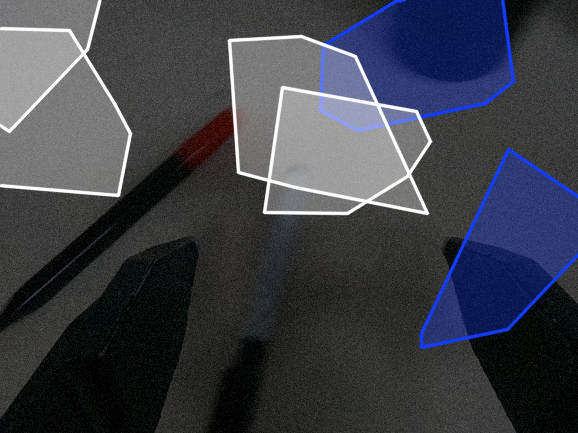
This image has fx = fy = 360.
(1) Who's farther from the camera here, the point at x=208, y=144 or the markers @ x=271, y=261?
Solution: The point at x=208, y=144.
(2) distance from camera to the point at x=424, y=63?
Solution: 168 millimeters.
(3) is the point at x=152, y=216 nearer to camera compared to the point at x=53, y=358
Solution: No.
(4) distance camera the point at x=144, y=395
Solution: 66 millimeters.
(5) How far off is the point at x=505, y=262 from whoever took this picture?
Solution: 75 millimeters.
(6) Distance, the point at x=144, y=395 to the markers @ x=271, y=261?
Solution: 73 millimeters.
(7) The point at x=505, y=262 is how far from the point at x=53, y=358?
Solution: 87 millimeters.
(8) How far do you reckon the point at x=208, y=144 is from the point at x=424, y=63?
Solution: 109 millimeters.
